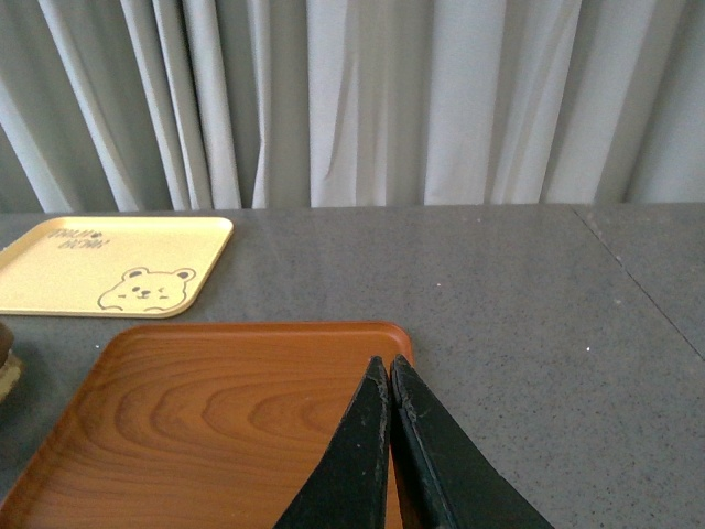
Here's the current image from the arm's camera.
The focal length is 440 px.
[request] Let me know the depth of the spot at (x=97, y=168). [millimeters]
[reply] ~703 mm
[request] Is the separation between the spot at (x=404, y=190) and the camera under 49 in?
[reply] Yes
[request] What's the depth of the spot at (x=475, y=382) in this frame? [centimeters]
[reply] ~40.2 cm
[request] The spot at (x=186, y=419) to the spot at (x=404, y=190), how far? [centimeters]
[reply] ~47.7 cm
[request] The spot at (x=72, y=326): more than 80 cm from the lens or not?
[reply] No
